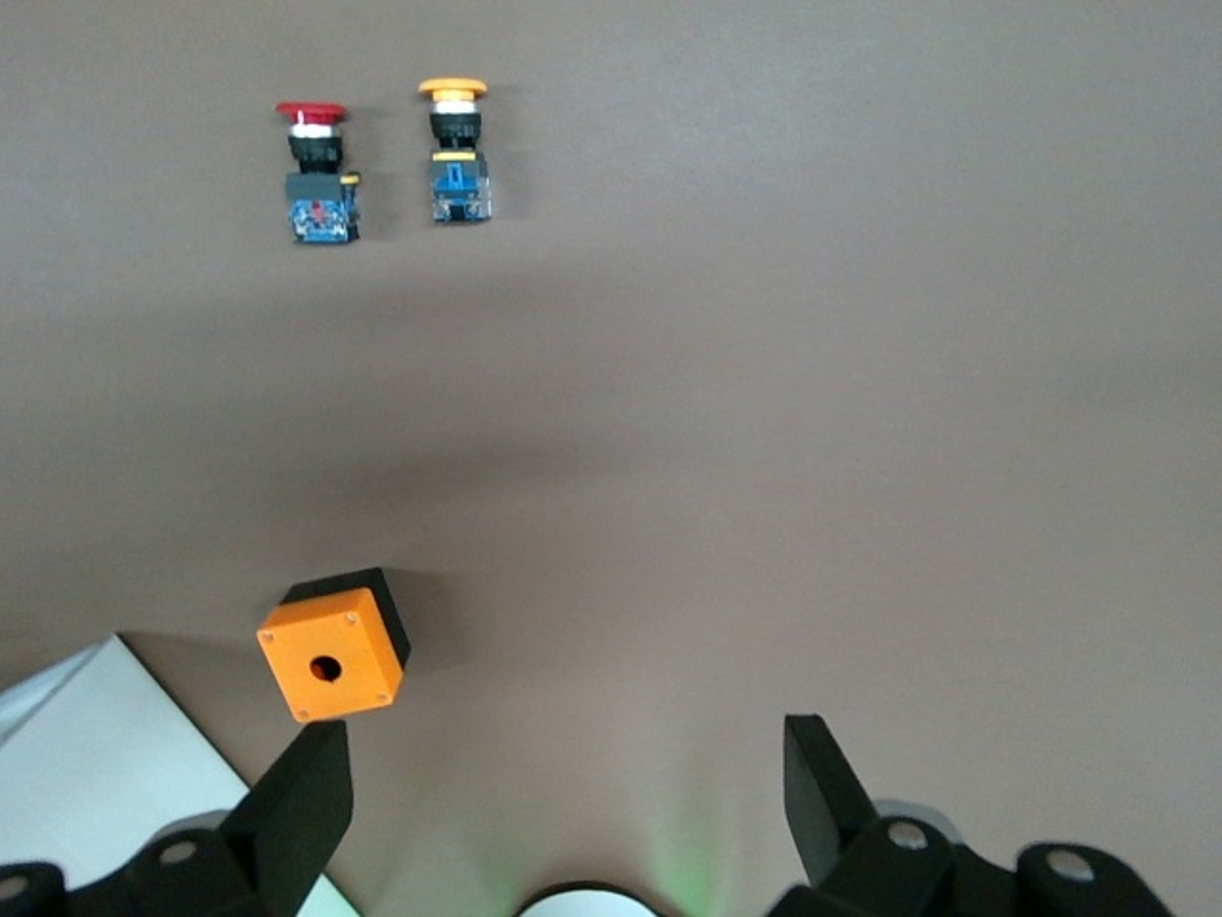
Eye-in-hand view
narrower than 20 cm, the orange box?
Yep.
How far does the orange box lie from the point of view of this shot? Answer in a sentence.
It's 49.4 cm away.
